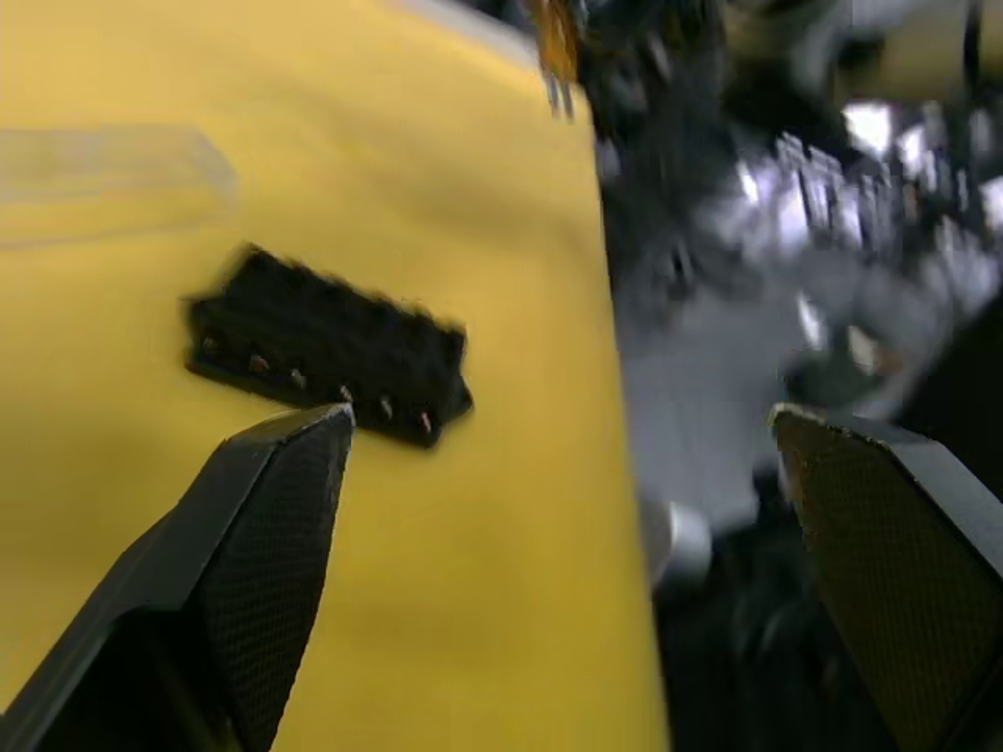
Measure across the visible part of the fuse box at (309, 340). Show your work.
Physical size ≈ 10.2 cm
Endpoints: (193, 298), (473, 400)
Size in pixels = sqrt((473 - 193)^2 + (400 - 298)^2) = 298 px
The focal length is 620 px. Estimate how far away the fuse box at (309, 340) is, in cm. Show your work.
Distance from the camera = focal length * physical size / size in pixels = 620 * 10.2 / 298 = 21.2 cm
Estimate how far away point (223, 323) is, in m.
0.201
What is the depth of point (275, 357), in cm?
20.3
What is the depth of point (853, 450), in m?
0.080
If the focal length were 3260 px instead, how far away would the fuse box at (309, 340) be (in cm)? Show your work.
Distance from the camera = focal length * physical size / size in pixels = 3260 * 10.2 / 298 = 111.6 cm
